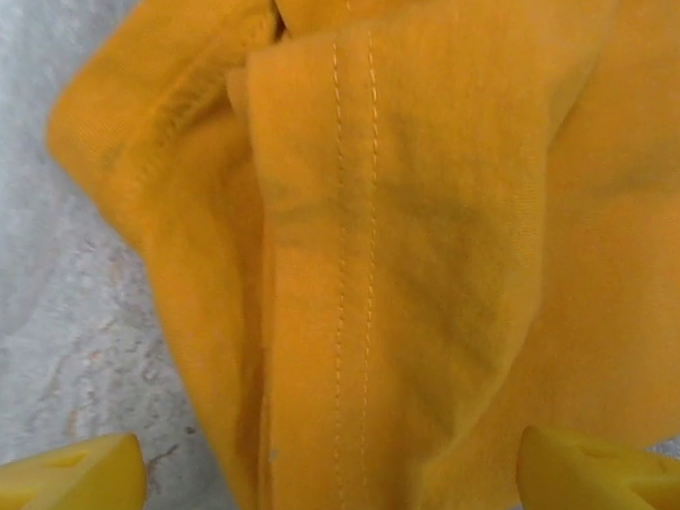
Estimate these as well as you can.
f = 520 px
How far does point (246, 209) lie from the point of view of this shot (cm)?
11.5 cm

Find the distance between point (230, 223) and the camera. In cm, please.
11.3 cm

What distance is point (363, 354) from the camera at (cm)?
10.0 cm

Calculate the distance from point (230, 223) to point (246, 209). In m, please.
0.005 m

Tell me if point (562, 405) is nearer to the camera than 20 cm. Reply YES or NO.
YES

